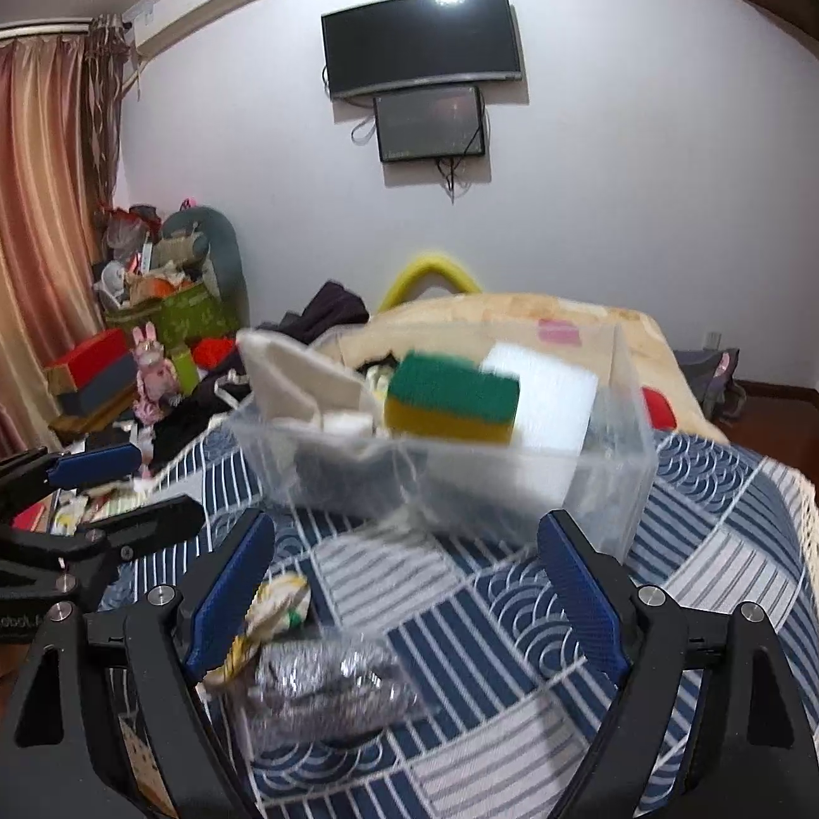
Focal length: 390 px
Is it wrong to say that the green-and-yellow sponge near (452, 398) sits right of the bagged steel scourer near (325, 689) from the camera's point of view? No
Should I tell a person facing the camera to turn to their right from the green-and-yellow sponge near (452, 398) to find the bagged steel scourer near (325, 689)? Yes
